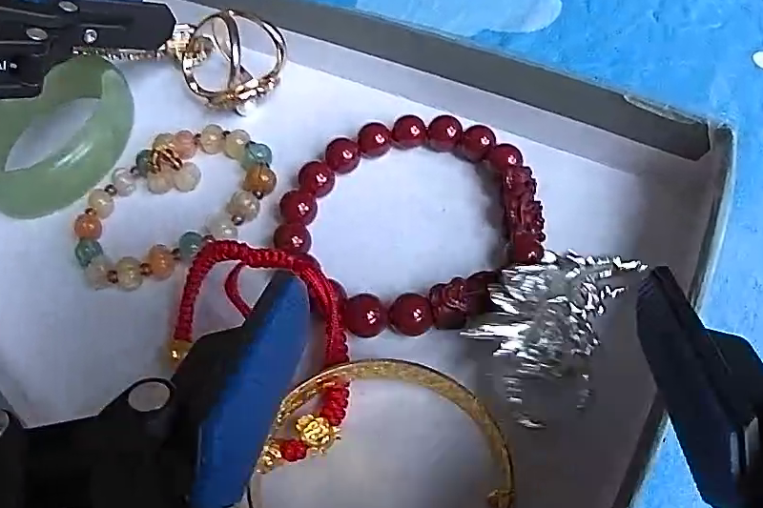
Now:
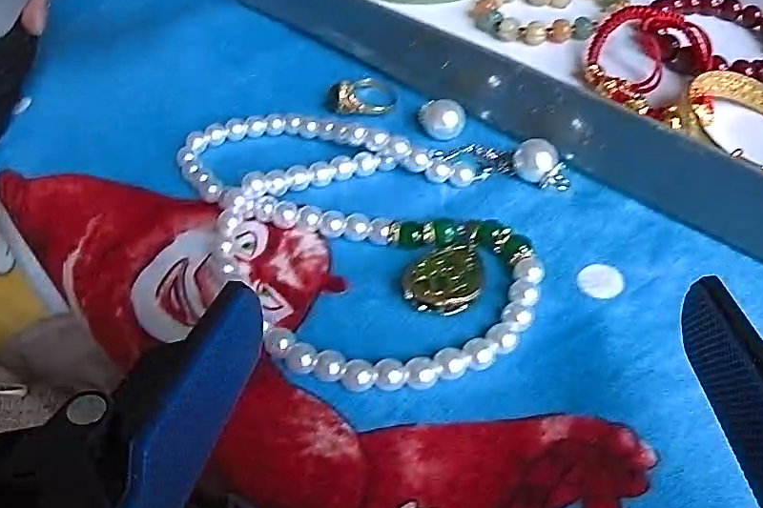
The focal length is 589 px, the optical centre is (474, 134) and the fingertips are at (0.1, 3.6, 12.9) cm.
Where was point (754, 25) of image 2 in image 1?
[482, 158]
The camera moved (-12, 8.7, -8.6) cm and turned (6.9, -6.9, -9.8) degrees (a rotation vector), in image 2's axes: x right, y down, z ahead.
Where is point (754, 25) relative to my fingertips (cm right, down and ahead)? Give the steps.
Same point in image 1: (482, 158)
Lens distortion: too large to triangulate
Depth ≈ 26.9 cm
Right of the camera ≈ 14.1 cm
Down from the camera ≈ -5.5 cm
From the fingertips = (right, down, depth) − fingertips = (14.1, -5.5, 26.9) − (0.1, 3.6, 12.9) = (14.0, -9.1, 14.0) cm
If I closed now, would that point be between the fingertips? no
